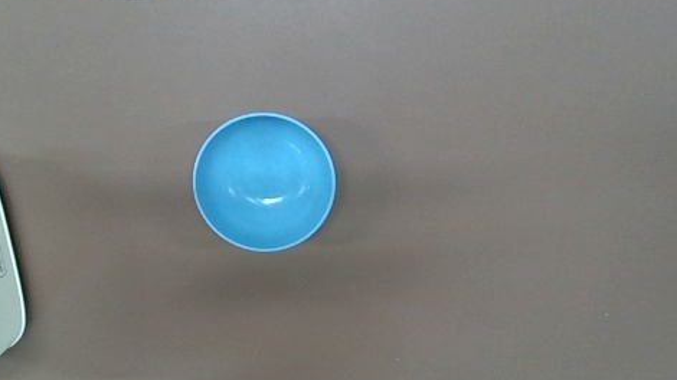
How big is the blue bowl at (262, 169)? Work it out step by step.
Real span ≈ 13.5 cm
Opposite edges: (193, 182), (334, 182)
Apparent span = 334 - 193 = 141 px
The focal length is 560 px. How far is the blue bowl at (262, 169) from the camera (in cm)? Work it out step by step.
Depth = focal length × real span / apparent span = 560 × 13.5 / 141 = 53.6 cm
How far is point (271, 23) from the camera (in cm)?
52.9
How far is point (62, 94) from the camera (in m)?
0.55
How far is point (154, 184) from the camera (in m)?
0.58
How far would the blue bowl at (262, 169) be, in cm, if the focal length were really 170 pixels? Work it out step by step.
Depth = focal length × real span / apparent span = 170 × 13.5 / 141 = 16.3 cm
